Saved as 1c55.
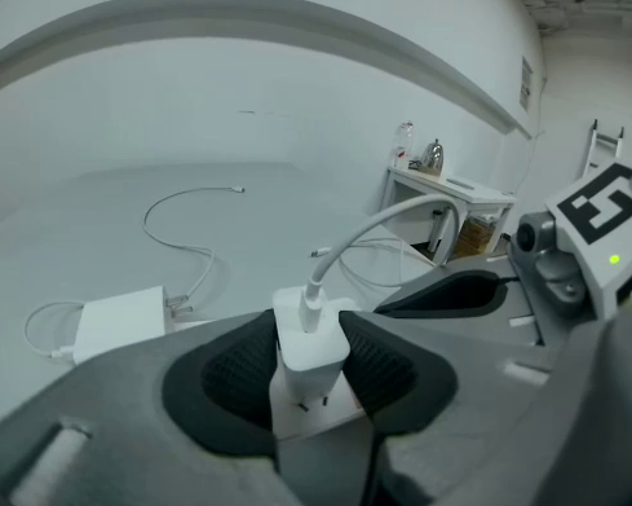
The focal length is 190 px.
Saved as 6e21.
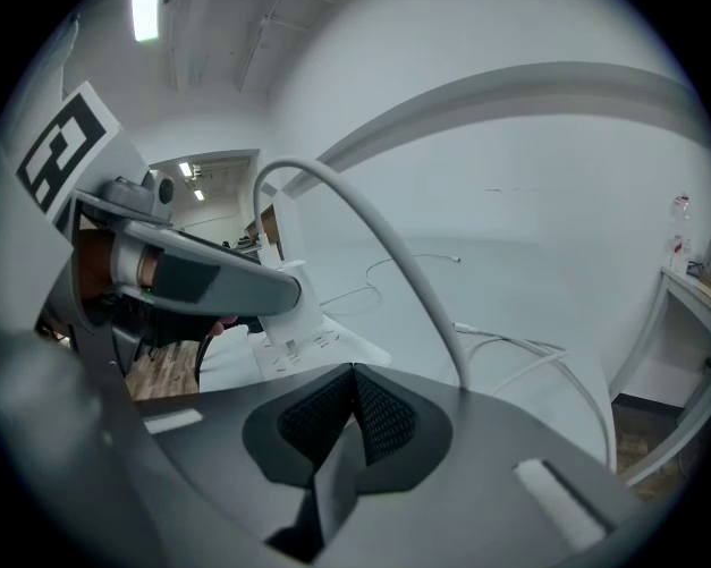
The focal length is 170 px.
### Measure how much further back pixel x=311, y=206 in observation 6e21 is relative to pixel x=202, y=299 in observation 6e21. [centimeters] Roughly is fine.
Approximately 193cm.

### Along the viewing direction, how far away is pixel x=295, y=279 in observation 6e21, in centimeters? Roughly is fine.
Approximately 11cm.

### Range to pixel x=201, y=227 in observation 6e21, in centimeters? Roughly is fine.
Approximately 443cm.

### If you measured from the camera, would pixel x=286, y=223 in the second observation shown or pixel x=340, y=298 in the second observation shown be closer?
Pixel x=340, y=298 in the second observation shown.

